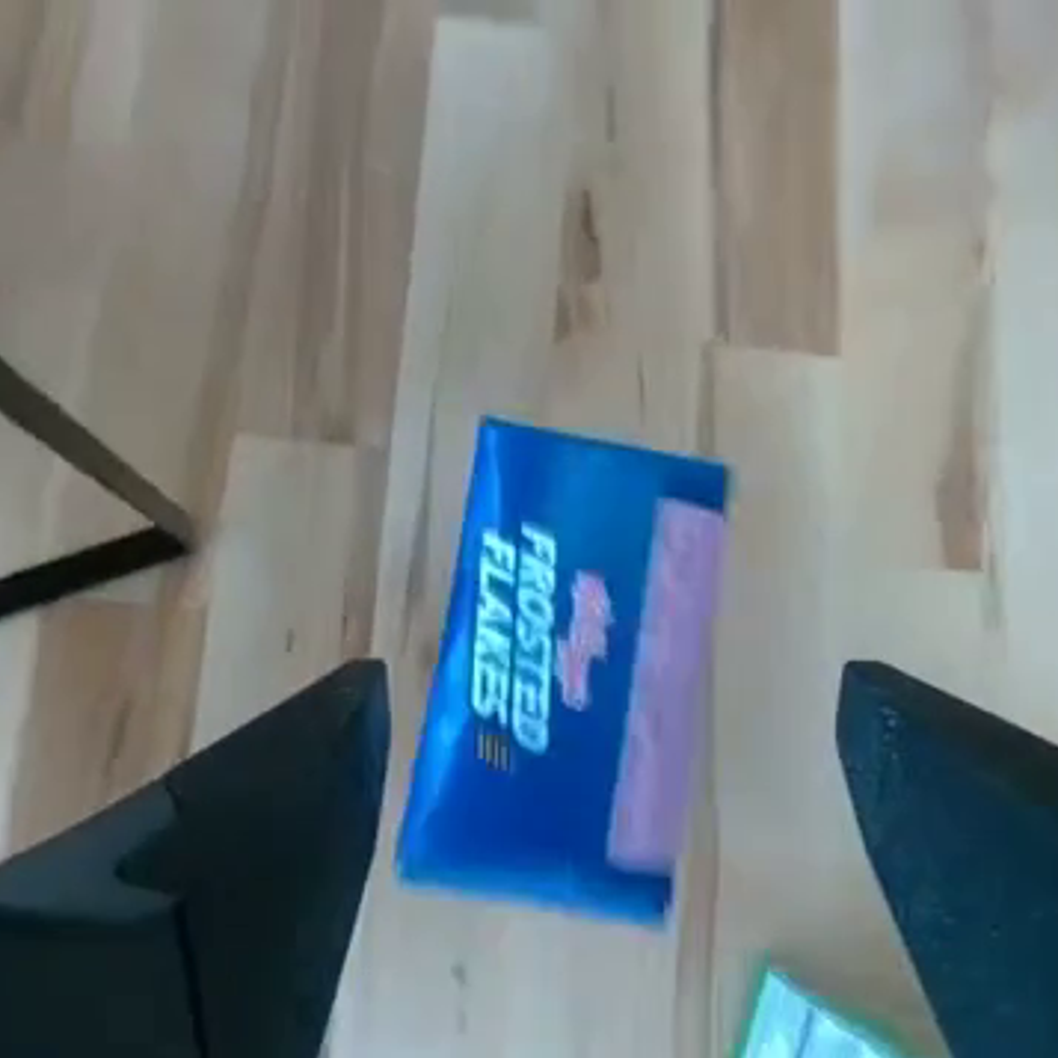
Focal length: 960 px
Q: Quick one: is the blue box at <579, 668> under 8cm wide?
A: Yes.
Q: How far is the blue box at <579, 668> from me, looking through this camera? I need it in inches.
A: About 5.7in from the camera.
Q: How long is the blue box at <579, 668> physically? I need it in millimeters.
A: 69mm, roughly.
